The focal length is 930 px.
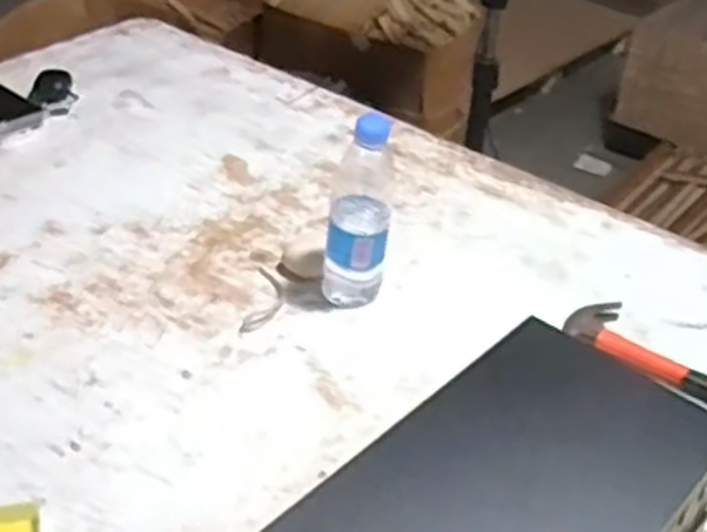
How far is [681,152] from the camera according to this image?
8.045ft

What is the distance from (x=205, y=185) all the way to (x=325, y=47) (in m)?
1.100

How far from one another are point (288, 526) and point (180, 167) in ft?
2.355

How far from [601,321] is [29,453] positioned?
1.848 ft

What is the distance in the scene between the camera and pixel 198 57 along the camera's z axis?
143.2 centimetres

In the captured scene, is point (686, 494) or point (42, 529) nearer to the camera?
point (686, 494)

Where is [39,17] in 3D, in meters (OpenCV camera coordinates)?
(-0.798, -0.631, 2.347)

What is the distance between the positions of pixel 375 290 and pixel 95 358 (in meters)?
0.293

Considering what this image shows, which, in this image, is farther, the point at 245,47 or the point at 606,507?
the point at 245,47

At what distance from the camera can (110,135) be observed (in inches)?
49.26

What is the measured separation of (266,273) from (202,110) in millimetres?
408

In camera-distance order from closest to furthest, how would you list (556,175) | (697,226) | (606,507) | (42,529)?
1. (606,507)
2. (42,529)
3. (697,226)
4. (556,175)

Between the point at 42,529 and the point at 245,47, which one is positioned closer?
the point at 42,529

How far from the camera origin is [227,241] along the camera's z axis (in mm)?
1045

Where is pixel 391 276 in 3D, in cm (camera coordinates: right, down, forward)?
(4.2, 1.2, 101.6)

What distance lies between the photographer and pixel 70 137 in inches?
48.48

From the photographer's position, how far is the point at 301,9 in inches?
87.29

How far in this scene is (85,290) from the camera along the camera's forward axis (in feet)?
3.184

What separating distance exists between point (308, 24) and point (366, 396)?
4.969 feet

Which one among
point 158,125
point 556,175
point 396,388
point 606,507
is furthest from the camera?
point 556,175

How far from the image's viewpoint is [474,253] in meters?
1.054

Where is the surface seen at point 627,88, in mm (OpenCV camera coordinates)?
(747, -482, 2544)

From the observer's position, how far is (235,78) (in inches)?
54.61
